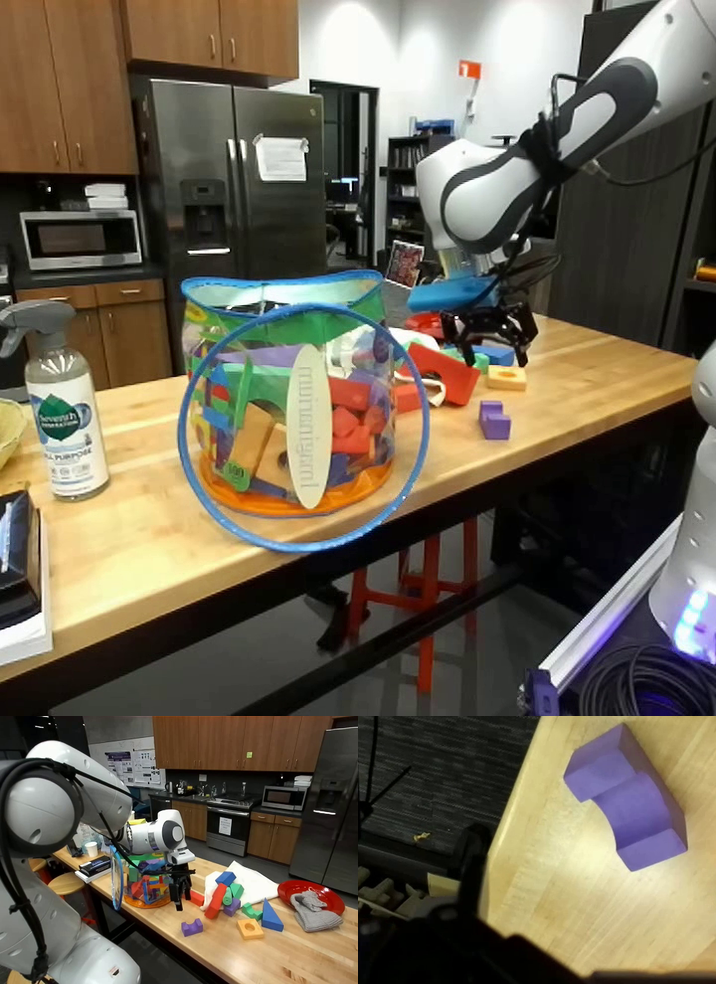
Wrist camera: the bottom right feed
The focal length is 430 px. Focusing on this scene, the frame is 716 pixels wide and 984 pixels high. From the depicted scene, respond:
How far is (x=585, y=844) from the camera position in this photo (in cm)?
31.0

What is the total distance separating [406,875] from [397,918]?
0.223 metres

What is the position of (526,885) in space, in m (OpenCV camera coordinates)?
(-0.009, 0.029, 0.349)

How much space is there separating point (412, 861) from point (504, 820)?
1.320 metres

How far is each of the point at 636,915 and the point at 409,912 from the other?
122.5cm

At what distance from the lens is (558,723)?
10.26 inches

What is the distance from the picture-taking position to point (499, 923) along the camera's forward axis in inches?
15.17

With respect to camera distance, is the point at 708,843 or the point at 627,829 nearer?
the point at 627,829

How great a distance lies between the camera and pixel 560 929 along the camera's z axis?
37.0cm

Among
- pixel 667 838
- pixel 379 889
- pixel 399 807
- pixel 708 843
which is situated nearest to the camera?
pixel 667 838

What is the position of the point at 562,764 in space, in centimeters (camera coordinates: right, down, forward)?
(1.6, -5.6, 27.6)

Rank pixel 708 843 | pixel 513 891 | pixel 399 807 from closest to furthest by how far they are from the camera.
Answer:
pixel 708 843 < pixel 513 891 < pixel 399 807

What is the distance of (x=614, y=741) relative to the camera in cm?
23.2

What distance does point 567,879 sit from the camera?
0.334 m

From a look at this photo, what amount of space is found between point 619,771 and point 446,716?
4.047ft

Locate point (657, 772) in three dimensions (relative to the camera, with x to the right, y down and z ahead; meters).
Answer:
(0.074, -0.048, 0.263)

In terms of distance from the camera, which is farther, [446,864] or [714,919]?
[446,864]

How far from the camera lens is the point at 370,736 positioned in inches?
57.30

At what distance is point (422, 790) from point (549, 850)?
130.4 centimetres

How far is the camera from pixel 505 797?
1.470 meters

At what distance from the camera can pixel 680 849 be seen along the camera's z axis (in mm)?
247

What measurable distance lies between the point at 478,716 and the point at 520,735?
0.145 m

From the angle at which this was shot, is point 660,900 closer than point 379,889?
Yes
